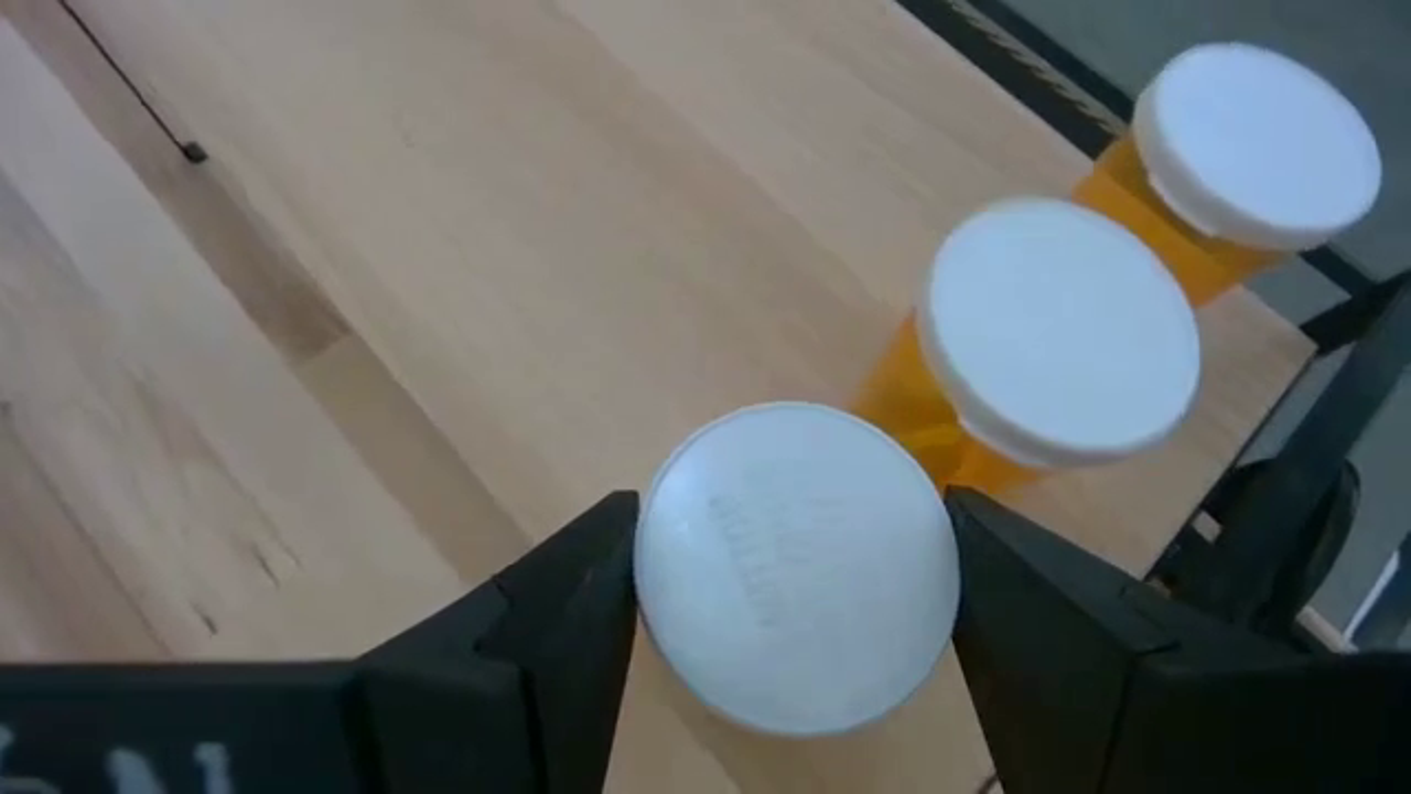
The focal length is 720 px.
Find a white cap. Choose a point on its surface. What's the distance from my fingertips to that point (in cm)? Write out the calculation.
Where the fingertips would meet: at (781, 521), depth ≈ 10.9 cm
White cap: at (796, 563), depth ≈ 9.5 cm
Forward = object depth - fingertip depth = 9.5 - 10.9 = -1.4 cm
Right of the fingertips ≈ 0.1 cm
Down from the fingertips ≈ 0.3 cm
Straight-line distance = sqrt(forward^2 + right^2 + down^2) = sqrt((-1.4)^2 + 0.1^2 + 0.3^2) = 1.4 cm
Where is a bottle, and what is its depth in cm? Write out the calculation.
Pixel: (1037, 376)
Edges: (921, 295), (1168, 431)
Apparent size = sqrt((1168 - 921)^2 + (431 - 295)^2) = 282 px
Real size ≈ 4.2 cm
Distance = focal length * real size / apparent size = 720 * 4.2 / 282 = 10.7 cm
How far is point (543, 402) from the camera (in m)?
0.170
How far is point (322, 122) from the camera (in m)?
0.194
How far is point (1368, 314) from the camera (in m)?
0.185
